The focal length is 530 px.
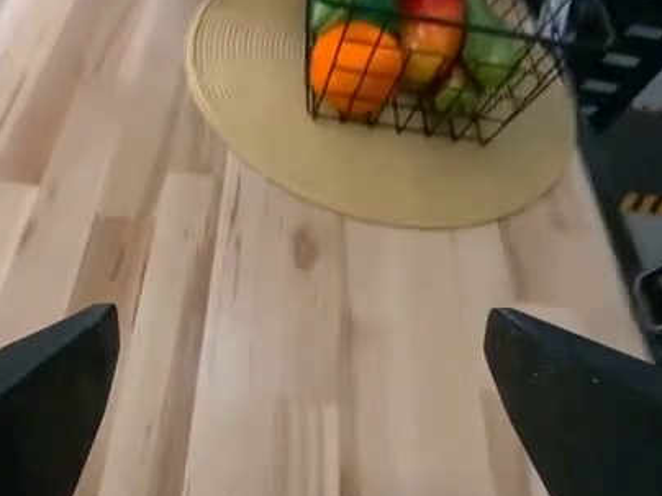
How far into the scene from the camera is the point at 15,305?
12.30 inches

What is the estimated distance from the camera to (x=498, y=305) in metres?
0.40

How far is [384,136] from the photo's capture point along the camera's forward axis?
464 mm

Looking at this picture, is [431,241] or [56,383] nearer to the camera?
[56,383]

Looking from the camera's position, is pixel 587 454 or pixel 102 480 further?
pixel 102 480

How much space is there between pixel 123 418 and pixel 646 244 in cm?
42.5

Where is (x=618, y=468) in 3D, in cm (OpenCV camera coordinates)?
(4.0, 3.1, 7.9)

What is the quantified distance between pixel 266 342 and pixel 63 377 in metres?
0.27

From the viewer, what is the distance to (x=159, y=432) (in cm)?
29.7

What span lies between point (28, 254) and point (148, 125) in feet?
0.47

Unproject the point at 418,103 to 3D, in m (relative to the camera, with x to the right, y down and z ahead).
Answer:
(0.077, -0.129, 0.486)

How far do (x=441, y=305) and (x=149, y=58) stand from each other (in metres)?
0.32

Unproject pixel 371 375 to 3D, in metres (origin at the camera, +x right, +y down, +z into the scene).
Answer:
(0.024, 0.082, 0.348)

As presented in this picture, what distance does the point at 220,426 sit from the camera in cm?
30.8

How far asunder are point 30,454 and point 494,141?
18.80 inches

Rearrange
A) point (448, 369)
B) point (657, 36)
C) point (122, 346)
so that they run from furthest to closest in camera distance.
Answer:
point (657, 36), point (448, 369), point (122, 346)

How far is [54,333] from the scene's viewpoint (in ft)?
0.27

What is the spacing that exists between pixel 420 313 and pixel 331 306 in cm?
6.3

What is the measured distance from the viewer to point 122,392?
30.3 cm

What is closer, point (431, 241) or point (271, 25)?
point (431, 241)

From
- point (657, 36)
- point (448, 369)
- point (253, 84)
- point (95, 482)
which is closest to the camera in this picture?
point (95, 482)

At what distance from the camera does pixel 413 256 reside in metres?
0.41

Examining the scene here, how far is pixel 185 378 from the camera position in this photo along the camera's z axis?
317mm
